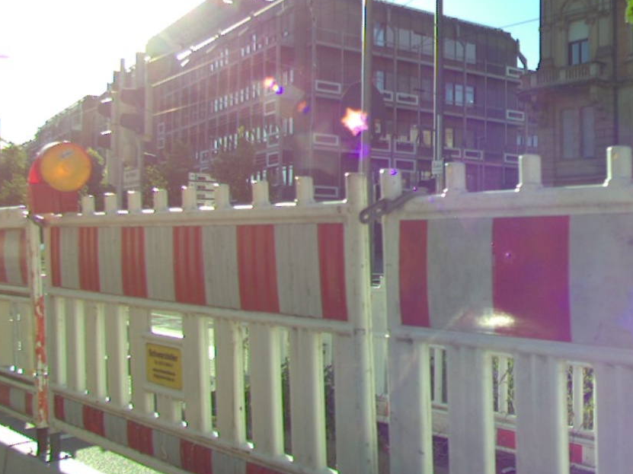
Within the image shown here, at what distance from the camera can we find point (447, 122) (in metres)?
67.5

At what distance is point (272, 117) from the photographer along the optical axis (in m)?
61.2

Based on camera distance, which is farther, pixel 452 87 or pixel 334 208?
pixel 452 87

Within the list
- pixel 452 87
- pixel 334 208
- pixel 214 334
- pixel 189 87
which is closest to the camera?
pixel 334 208

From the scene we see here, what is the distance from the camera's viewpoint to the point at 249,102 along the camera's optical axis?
227ft

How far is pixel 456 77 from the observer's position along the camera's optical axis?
67.8 meters

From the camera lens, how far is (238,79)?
67.1 meters

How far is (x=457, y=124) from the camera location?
67.8 meters

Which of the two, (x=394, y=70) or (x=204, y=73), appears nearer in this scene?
(x=394, y=70)

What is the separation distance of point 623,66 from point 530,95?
4437 millimetres

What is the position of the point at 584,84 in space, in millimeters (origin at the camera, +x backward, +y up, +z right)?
(-31349, 6448, 11575)

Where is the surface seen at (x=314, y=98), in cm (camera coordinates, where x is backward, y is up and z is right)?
(-5972, 1040, 7)

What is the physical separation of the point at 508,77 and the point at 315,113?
20161 mm

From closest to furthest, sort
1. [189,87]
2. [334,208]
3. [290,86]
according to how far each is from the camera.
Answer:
[334,208], [290,86], [189,87]

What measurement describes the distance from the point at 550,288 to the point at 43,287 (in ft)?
38.3

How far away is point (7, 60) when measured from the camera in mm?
15033

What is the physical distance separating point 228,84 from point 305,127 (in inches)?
464

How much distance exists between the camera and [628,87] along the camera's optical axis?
31.0 metres

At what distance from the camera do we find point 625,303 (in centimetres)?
1438

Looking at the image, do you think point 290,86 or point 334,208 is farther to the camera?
point 290,86

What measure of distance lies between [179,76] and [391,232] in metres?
29.6

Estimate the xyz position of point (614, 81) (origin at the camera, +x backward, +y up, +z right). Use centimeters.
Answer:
(-3130, 663, 1294)

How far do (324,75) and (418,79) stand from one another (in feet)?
27.4
